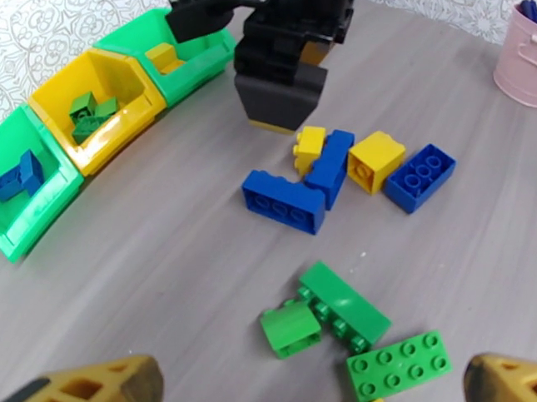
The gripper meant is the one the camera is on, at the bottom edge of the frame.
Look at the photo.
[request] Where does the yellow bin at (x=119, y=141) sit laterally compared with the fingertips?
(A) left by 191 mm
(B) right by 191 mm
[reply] A
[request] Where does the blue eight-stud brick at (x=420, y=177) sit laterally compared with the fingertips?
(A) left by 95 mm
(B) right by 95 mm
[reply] B
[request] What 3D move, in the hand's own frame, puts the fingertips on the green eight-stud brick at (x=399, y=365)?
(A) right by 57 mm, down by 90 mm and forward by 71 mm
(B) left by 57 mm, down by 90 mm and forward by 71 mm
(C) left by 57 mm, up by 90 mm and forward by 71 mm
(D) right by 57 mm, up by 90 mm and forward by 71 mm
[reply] A
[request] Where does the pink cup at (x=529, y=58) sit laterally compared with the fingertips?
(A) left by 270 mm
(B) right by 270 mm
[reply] B
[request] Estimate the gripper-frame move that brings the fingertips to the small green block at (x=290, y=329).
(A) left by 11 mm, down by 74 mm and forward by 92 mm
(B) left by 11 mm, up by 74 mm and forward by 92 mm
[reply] A
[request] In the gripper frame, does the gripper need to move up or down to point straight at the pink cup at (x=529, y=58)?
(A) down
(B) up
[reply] B
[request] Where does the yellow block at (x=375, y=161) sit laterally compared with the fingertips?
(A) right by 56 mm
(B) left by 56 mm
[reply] A
